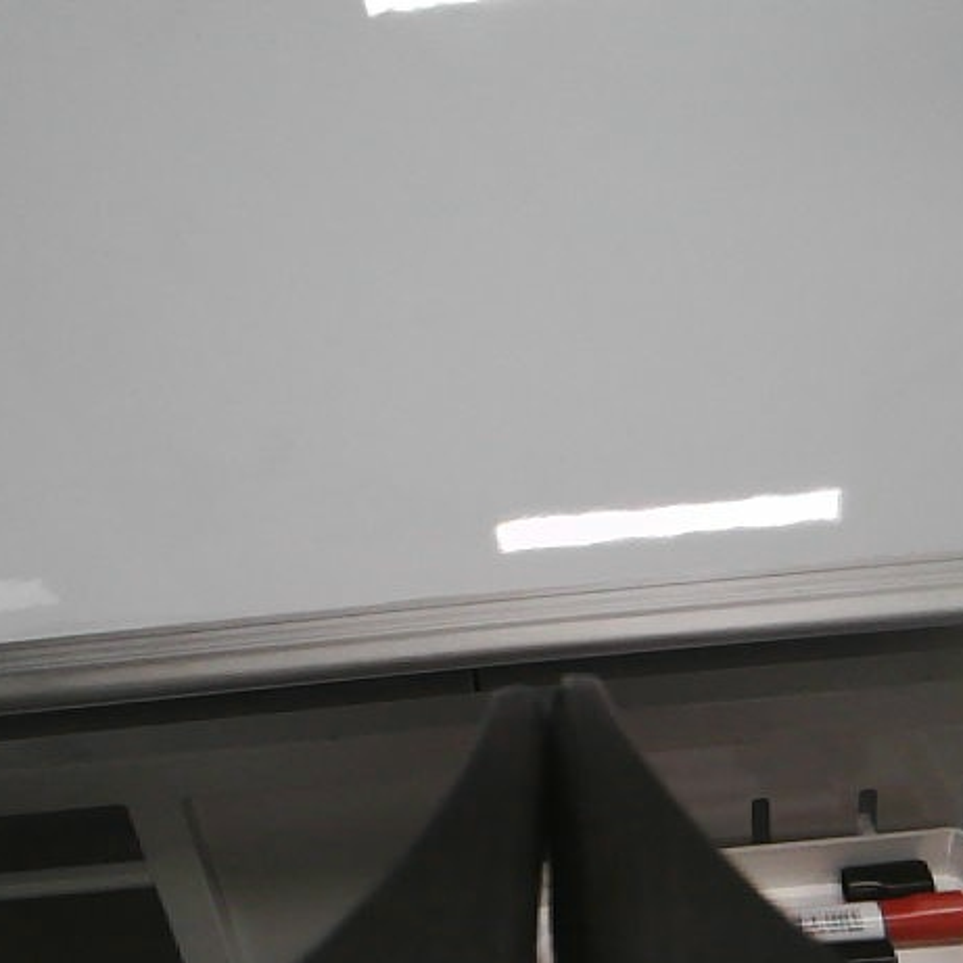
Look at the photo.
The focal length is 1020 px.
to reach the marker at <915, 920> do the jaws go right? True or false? True.
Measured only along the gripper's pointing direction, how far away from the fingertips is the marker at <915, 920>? About 18.6 cm.
